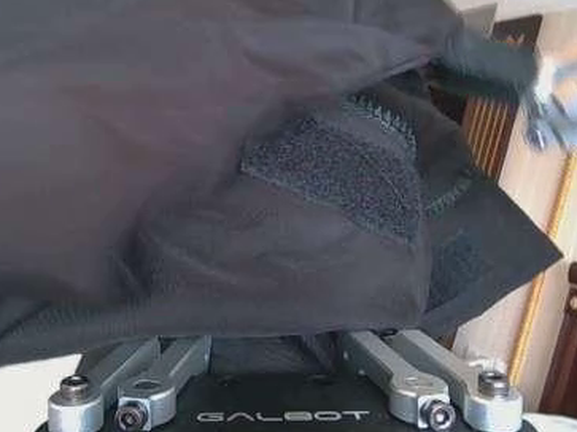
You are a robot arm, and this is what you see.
Estimate the real-world distance between pixel (555, 161) and pixel (538, 7). I need it in feet.
2.7

Check which of pixel (538, 7) and pixel (571, 275) is farther from the camera.
pixel (538, 7)

Distance from pixel (563, 404) to pixel (544, 169)? I need it in feet.
3.2

How far are pixel (523, 320) and pixel (511, 320) from each other? I need it in feet.
0.2

How far is pixel (555, 161) from where the picture was taken? I need it in feet.
8.9

Which is nearer to us in this shot, pixel (544, 169) or pixel (563, 404)?
pixel (563, 404)

What's the depth of pixel (511, 320) in this frame? I need it in feet.
9.0

